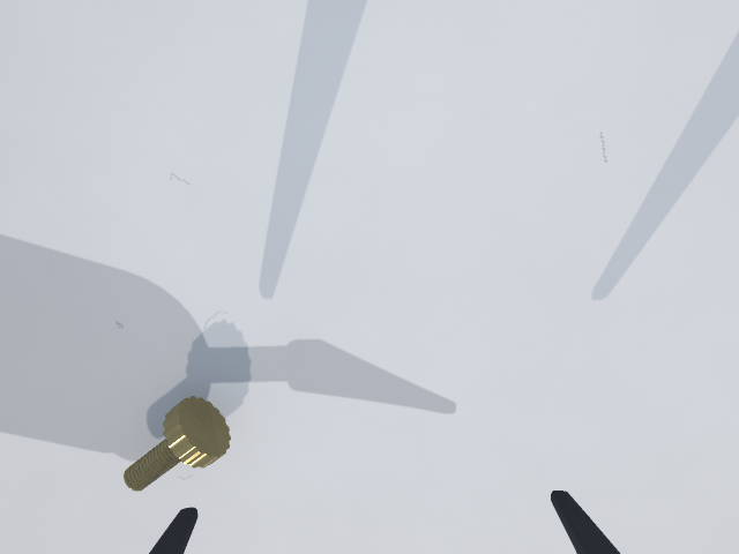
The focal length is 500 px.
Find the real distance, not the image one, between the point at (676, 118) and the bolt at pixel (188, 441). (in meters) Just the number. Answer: 0.148
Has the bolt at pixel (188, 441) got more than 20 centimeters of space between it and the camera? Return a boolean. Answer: false
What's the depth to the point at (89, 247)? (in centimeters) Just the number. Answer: 13.5
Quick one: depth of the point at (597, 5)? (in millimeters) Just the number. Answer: 116
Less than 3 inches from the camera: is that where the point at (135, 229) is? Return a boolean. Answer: false
